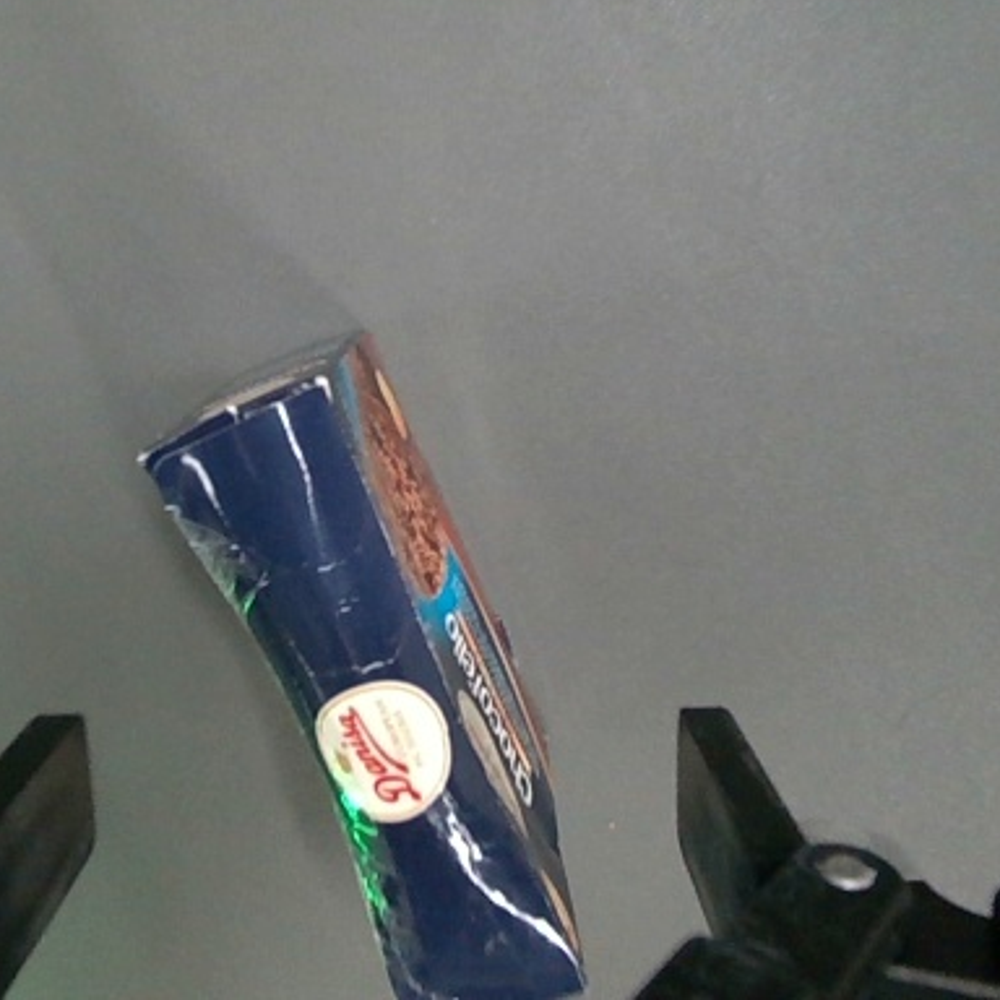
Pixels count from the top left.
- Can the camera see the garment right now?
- No
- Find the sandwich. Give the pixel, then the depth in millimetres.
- I can't spot any sandwich.
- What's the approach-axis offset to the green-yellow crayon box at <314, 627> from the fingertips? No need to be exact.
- I can't answer that: there isn't a green-yellow crayon box in the photo.
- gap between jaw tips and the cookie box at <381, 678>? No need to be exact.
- Distance is 40 millimeters.
